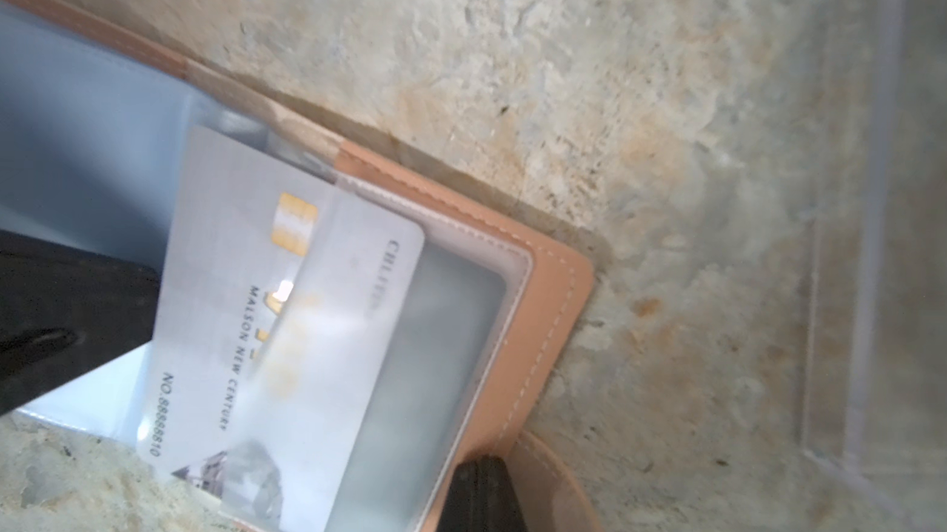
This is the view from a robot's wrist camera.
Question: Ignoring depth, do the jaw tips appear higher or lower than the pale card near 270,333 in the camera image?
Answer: The jaw tips are lower in the camera image.

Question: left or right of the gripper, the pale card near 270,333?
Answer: Confirmed: left.

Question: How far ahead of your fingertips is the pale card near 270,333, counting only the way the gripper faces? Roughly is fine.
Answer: 2 centimeters or so.

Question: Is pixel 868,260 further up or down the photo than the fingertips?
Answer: Pixel 868,260 is further up in the photo.

